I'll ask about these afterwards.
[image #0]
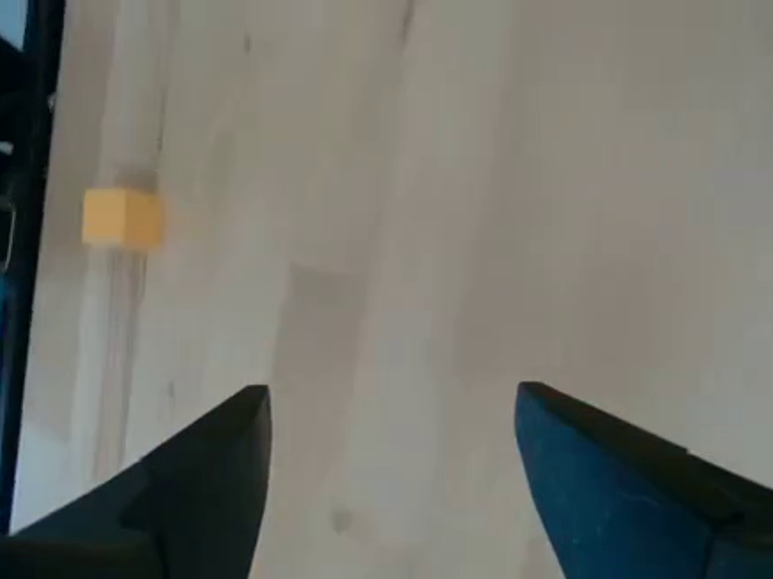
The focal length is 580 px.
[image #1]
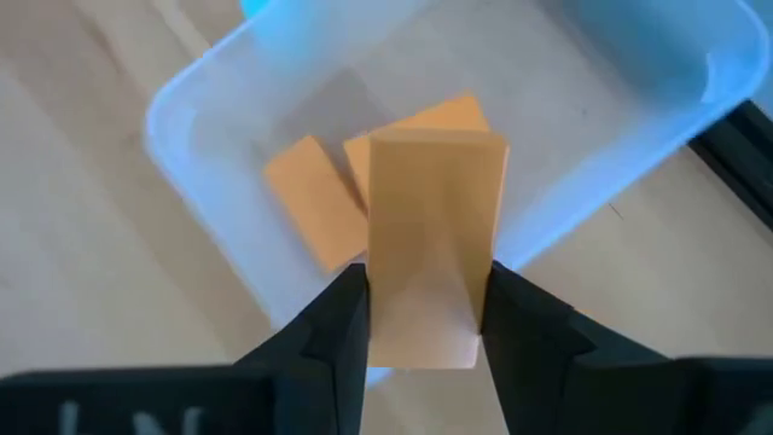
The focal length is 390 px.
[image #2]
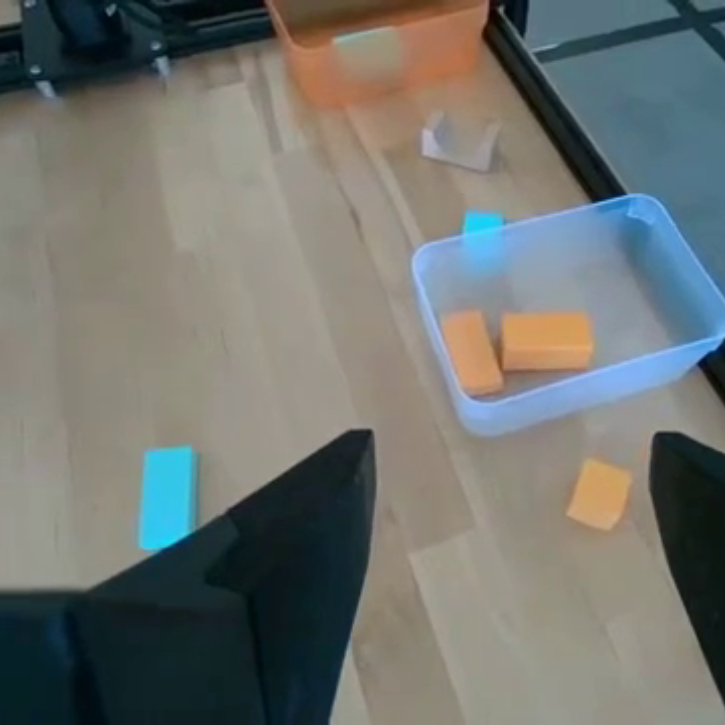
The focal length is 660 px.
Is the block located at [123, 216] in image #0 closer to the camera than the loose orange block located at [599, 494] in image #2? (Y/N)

Y

